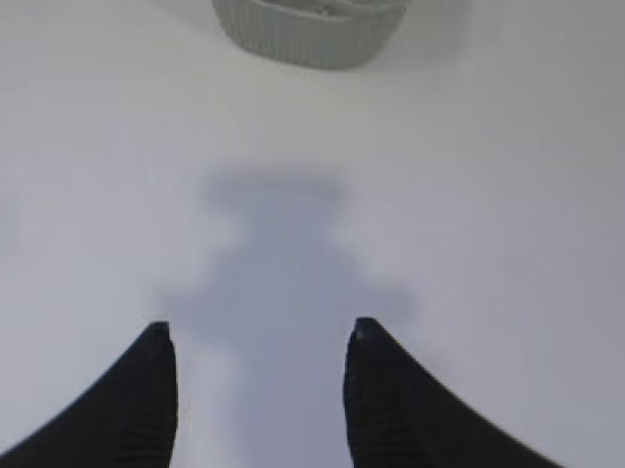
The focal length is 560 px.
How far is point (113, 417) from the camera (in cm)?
8.0
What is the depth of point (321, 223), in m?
0.40
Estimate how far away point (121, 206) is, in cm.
40.0
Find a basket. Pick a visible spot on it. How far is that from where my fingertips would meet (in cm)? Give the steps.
Where the fingertips would meet: at (259, 335), depth ≈ 12.1 cm
Basket: at (307, 19), depth ≈ 37.2 cm
Forward = object depth - fingertip depth = 37.2 - 12.1 = 25.1 cm
Right of the fingertips ≈ 3.0 cm
Down from the fingertips ≈ -15.8 cm
Distance = √(forward² + right² + down²) = √(25.1² + 3.0² + (-15.8)²) = 29.8 cm
